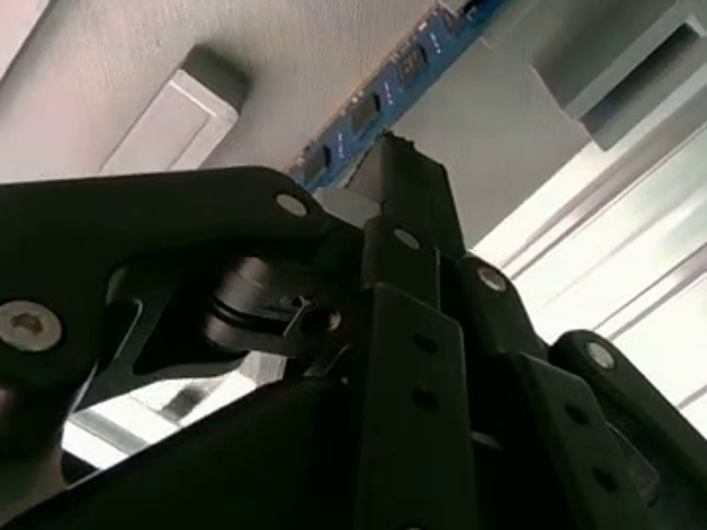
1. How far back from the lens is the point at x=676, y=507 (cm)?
10.7 cm
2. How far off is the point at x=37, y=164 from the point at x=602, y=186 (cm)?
14.8 cm
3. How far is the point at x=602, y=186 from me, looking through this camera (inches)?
8.1 in
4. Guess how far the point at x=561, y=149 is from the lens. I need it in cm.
19.3 cm
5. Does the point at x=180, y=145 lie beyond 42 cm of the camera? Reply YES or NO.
NO
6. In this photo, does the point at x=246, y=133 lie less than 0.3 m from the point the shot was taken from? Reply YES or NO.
YES
